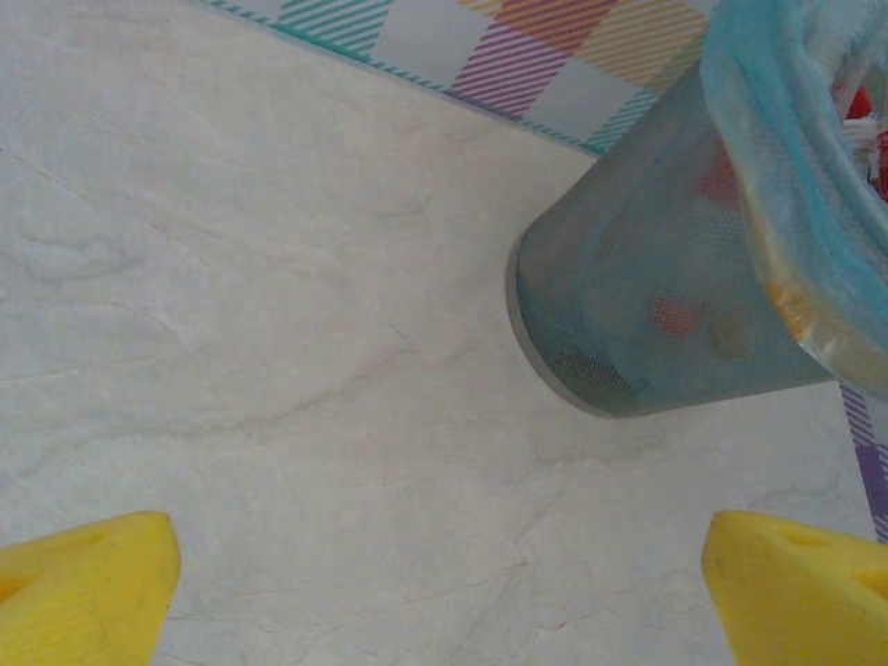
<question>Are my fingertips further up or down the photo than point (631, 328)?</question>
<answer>down</answer>
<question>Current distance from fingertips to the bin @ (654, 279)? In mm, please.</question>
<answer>297</answer>
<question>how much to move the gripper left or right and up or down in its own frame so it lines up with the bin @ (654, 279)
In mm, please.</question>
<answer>139 to the right, 48 down</answer>
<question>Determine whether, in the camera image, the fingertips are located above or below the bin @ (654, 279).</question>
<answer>below</answer>
